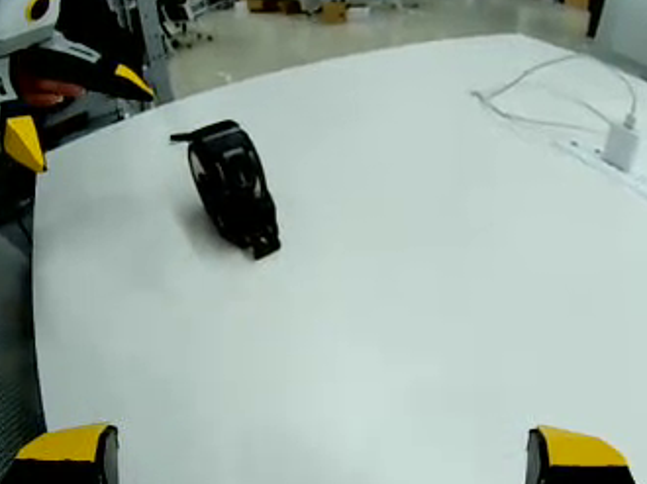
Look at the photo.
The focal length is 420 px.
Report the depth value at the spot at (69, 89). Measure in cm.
32.5
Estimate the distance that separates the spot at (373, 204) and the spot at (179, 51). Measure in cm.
376.0
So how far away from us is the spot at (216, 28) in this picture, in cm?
402.6
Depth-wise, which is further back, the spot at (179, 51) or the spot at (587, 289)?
spot at (179, 51)
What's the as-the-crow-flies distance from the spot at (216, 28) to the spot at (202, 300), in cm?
457.2
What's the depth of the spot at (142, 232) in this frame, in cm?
34.1
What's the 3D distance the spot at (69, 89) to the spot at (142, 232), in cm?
16.2
